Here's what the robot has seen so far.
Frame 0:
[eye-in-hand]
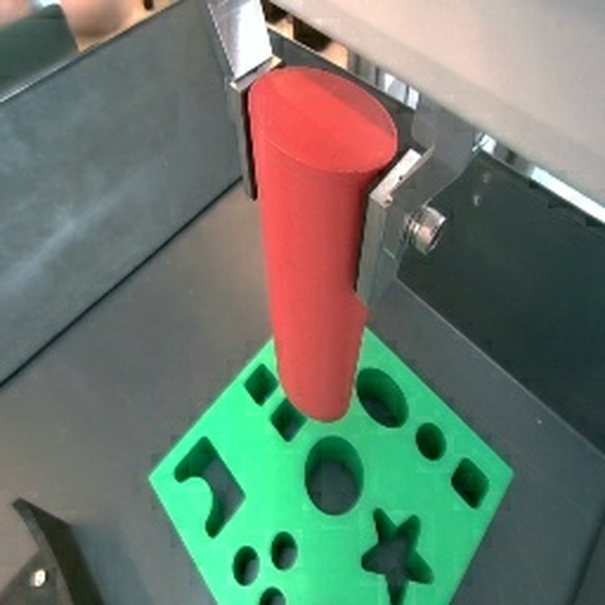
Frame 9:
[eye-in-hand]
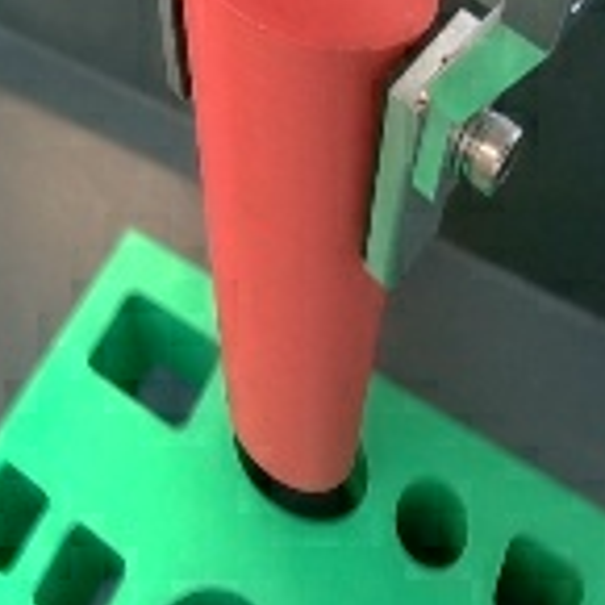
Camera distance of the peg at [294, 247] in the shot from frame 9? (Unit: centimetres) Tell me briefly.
It's about 14.6 cm away.
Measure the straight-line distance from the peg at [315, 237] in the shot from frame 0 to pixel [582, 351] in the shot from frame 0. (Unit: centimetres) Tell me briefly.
Close to 33.7 cm.
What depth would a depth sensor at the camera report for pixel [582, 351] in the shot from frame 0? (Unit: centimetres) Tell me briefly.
About 33.9 cm from the camera.
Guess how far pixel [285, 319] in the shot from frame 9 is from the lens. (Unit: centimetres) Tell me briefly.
About 16.2 cm from the camera.
